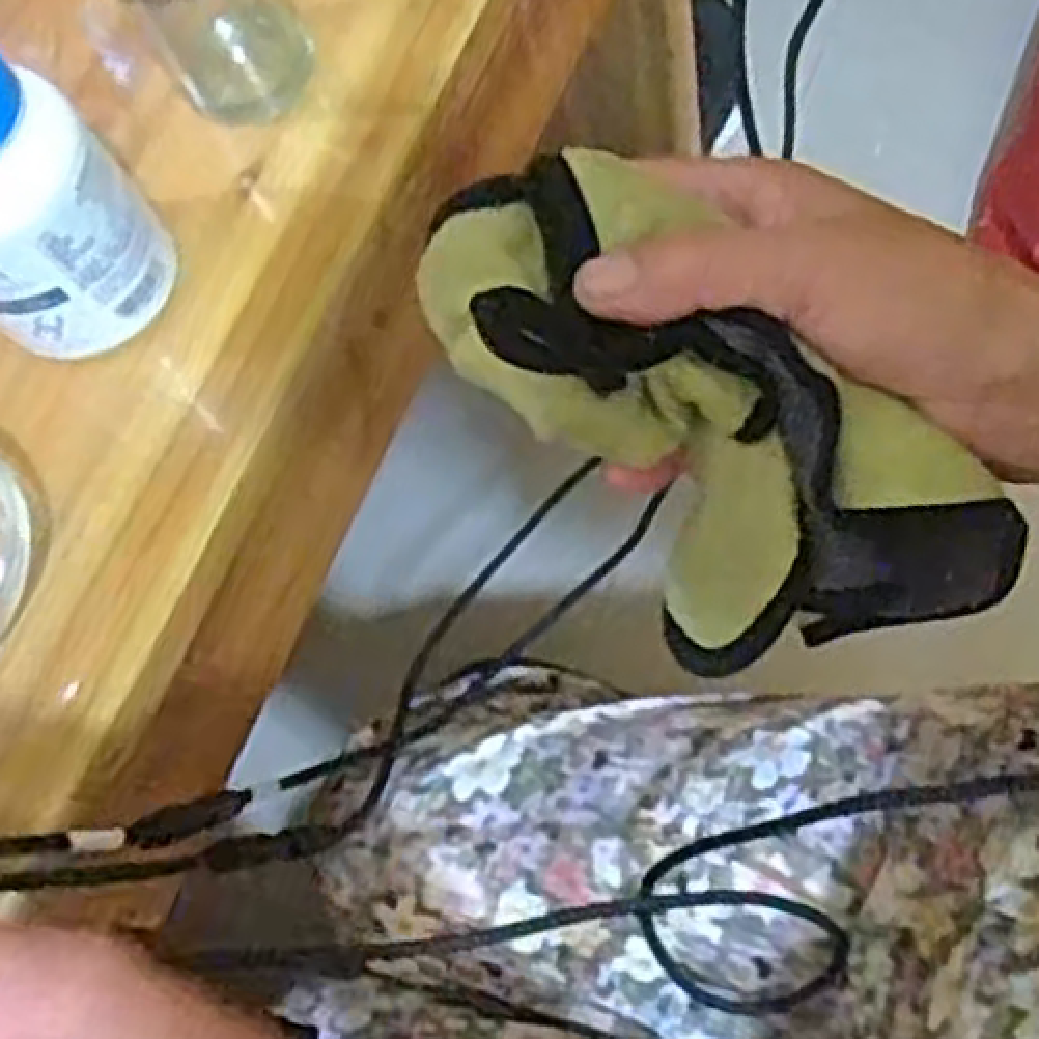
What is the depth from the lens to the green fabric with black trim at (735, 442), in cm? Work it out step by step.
Opposite edges: (465, 188), (905, 628)
Actual span across the line of sight ≈ 17.2 cm
Span in the image = √((905 - 465)² + (628 - 188)²) = 622 px
Focal length ≈ 1370 px
Distance from the camera = focal length × actual span / span in the image = 1370 × 17.2 / 622 = 37.9 cm
